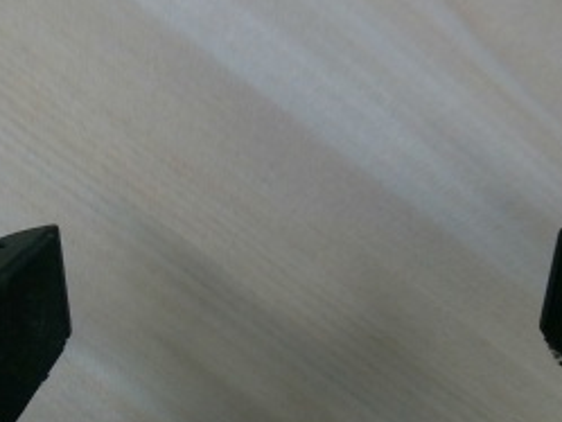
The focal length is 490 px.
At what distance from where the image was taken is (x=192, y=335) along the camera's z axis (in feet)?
0.400

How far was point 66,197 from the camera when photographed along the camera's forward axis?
0.121m

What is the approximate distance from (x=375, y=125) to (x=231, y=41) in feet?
0.145

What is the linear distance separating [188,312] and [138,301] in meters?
0.013

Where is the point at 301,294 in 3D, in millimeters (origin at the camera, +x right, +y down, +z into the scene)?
(5, 21, 126)

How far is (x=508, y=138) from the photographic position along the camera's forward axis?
13.6cm

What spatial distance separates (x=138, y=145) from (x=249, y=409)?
0.072m

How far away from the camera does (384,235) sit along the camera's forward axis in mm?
130

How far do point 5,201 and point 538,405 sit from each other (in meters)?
0.147

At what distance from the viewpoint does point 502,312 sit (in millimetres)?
132

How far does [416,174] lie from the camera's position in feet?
0.434

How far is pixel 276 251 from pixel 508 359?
68mm

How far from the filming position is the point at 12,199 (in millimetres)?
120

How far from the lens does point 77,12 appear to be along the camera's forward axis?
125 millimetres

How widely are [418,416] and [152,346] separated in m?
0.070

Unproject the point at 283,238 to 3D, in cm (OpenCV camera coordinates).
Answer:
(0.0, 0.7, 12.7)

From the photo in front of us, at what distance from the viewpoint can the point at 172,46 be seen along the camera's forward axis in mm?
128

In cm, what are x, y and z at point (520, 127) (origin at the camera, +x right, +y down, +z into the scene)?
(6.5, -2.3, 13.7)
